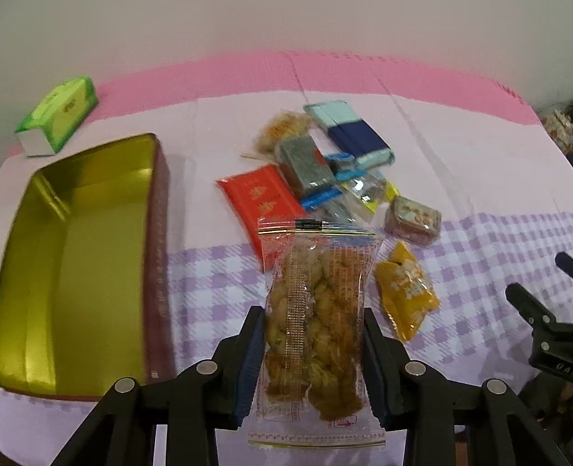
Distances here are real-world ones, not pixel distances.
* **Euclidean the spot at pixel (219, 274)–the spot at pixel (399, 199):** 17.1cm
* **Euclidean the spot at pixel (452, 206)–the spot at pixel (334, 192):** 14.1cm
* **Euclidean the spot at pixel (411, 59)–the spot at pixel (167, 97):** 48.1cm
